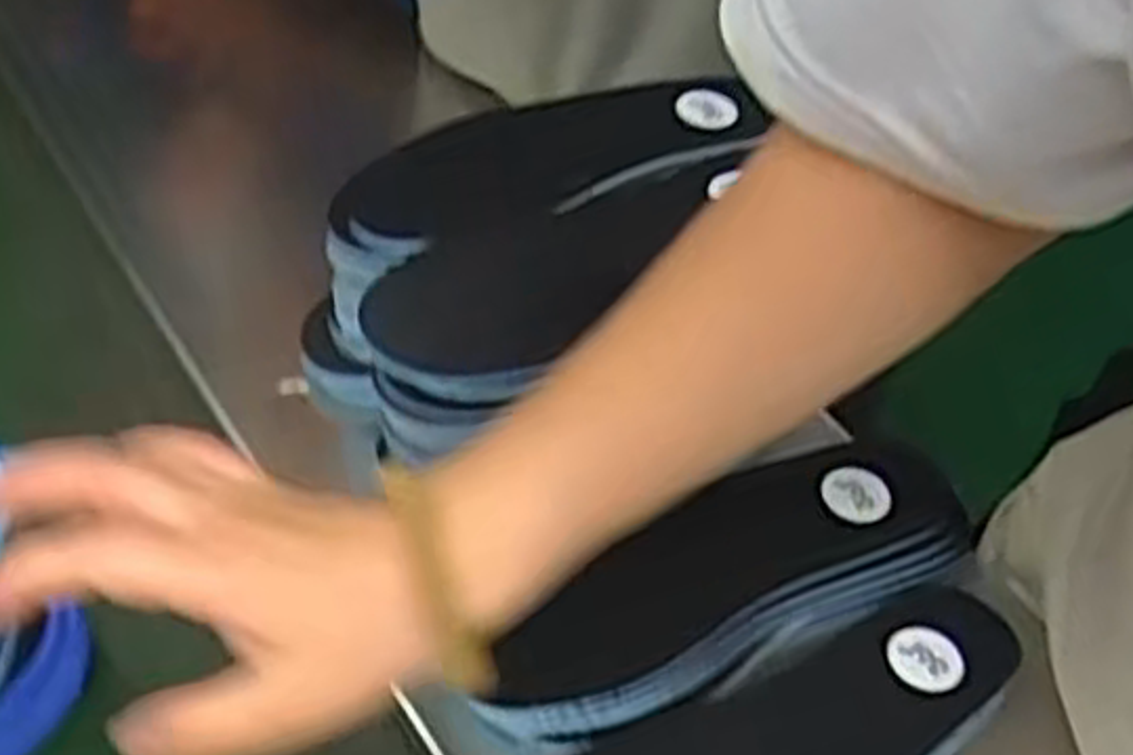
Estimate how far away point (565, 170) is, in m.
0.591
